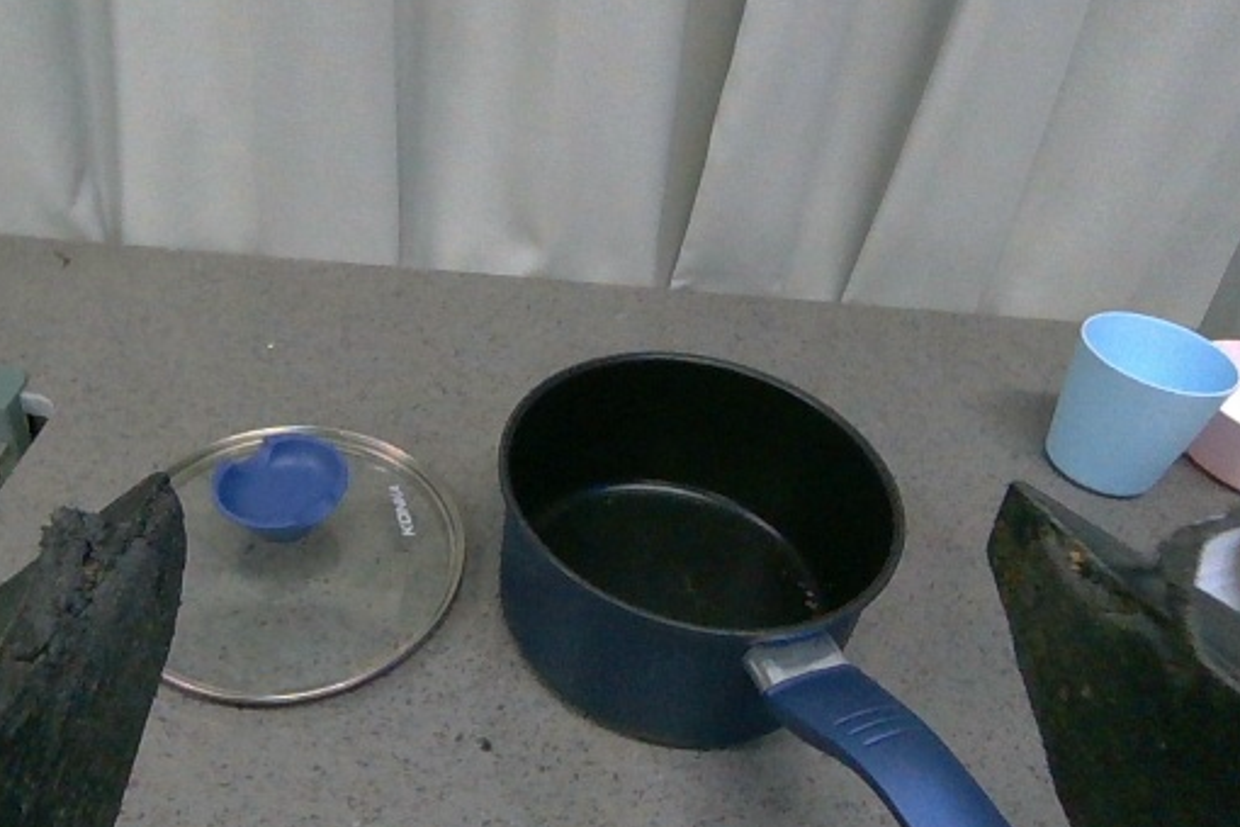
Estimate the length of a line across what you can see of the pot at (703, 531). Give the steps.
True size ≈ 13.7 cm
Edge pixels: (745, 741), (882, 461)
Size in the image = sqrt((882 - 745)^2 + (741 - 461)^2) = 312 px
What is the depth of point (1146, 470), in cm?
54.2
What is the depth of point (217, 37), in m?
0.634
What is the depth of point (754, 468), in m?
0.496
